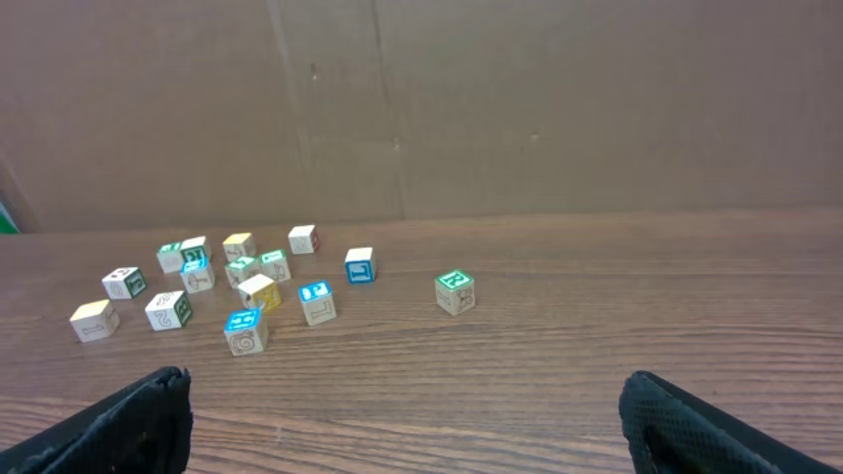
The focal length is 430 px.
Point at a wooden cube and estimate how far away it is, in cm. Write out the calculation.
Pixel: (95, 320)
Endpoints: (90, 303), (99, 337)
Span in pixels = sqrt((99 - 90)^2 + (337 - 303)^2) = 35 px
True span ≈ 3.9 cm
Distance = focal length * true span / span in pixels = 430 * 3.9 / 35 = 47.9 cm
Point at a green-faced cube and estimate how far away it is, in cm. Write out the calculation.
Pixel: (455, 283)
Endpoints: (449, 272), (462, 311)
Span in pixels = sqrt((462 - 449)^2 + (311 - 272)^2) = 41 px
True span ≈ 4.2 cm
Distance = focal length * true span / span in pixels = 430 * 4.2 / 41 = 44.0 cm
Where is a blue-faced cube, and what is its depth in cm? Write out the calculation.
Pixel: (246, 331)
Endpoints: (242, 310), (250, 352)
Span in pixels = sqrt((250 - 242)^2 + (352 - 310)^2) = 43 px
True span ≈ 4.1 cm
Distance = focal length * true span / span in pixels = 430 * 4.1 / 43 = 41.0 cm
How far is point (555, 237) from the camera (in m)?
0.545
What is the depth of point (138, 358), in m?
0.421
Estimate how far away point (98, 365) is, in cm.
41.8
